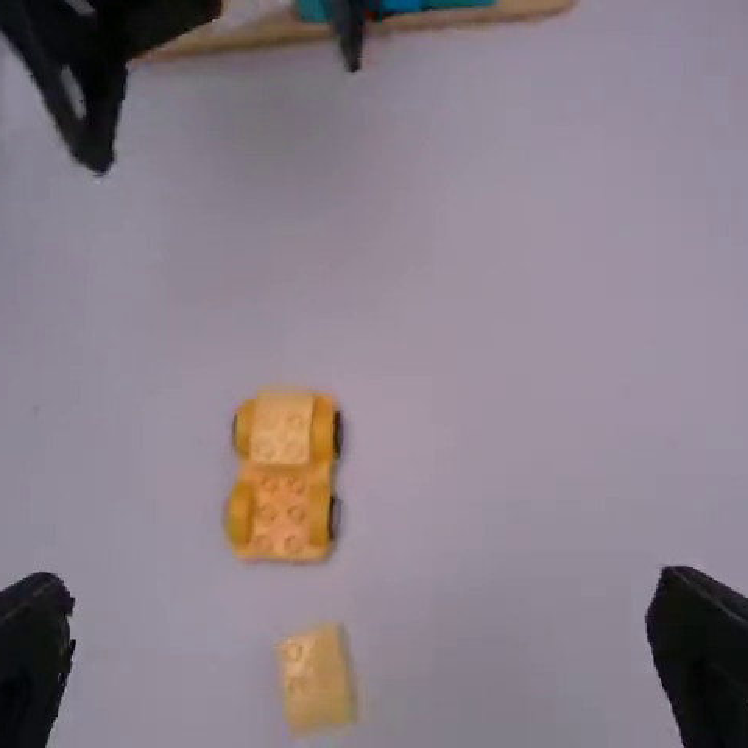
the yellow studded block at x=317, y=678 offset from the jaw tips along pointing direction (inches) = 6
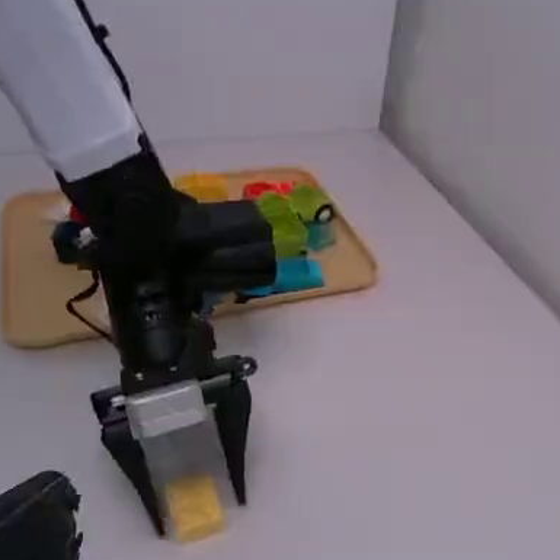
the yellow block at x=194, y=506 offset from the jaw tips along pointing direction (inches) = 9
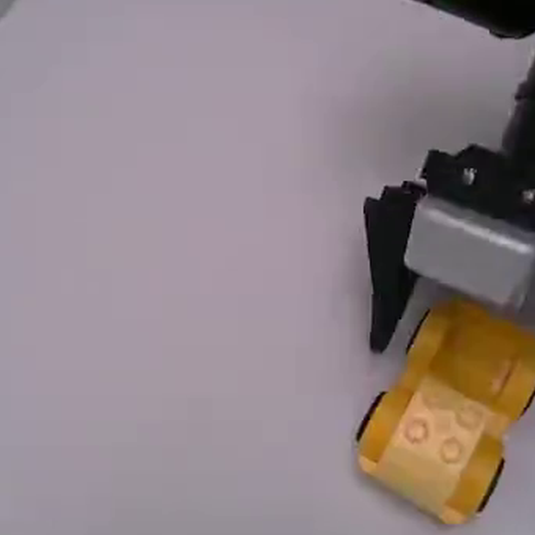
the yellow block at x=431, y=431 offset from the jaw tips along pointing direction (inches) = 5
